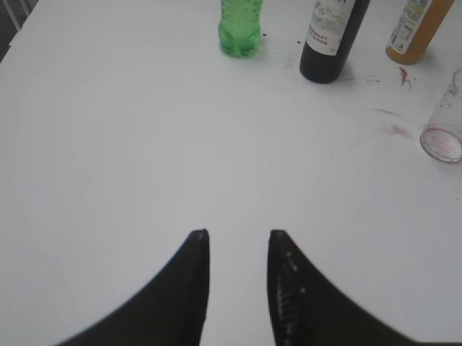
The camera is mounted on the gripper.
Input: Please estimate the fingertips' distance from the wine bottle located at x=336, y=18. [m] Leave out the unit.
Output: 0.364
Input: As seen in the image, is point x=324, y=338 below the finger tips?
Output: yes
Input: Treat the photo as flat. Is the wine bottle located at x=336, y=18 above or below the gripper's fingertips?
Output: above
